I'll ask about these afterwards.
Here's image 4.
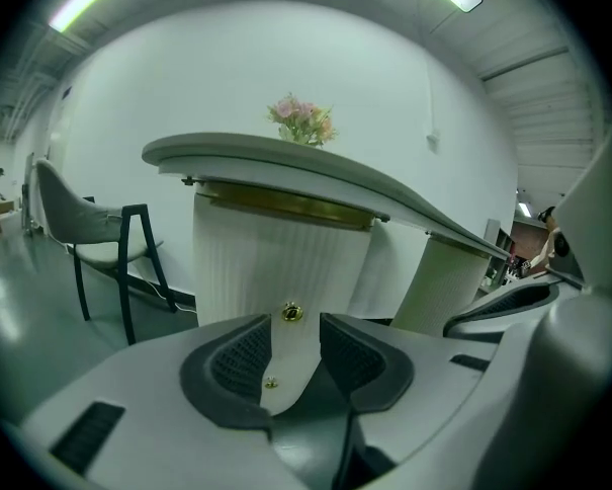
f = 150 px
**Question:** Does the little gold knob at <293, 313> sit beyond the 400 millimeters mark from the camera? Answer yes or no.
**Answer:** No.

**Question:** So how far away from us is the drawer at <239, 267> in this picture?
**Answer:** Approximately 152 millimeters.

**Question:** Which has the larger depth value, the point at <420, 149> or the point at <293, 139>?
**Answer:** The point at <420, 149>.

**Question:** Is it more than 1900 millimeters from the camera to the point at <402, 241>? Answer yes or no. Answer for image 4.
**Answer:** No.

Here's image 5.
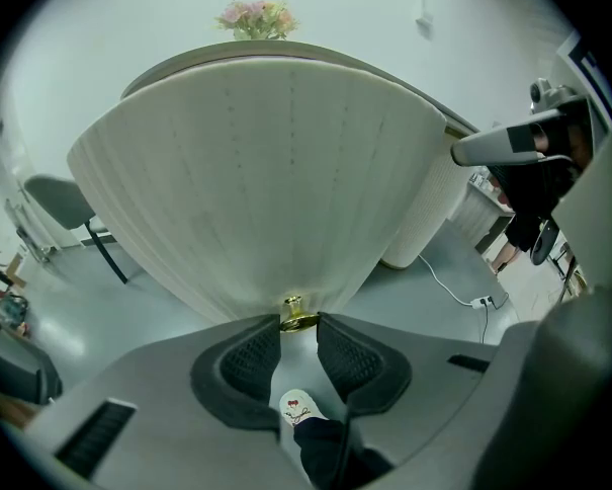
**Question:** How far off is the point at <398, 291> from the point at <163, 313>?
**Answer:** Approximately 1185 millimeters.

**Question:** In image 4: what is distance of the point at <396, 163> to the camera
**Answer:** Approximately 723 millimeters.

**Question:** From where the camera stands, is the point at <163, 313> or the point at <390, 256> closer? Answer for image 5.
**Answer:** The point at <163, 313>.

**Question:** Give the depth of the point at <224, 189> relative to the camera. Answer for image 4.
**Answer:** Approximately 144 millimeters.

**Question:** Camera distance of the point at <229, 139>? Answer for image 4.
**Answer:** Approximately 74 millimeters.

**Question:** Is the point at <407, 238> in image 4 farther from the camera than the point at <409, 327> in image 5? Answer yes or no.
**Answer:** Yes.

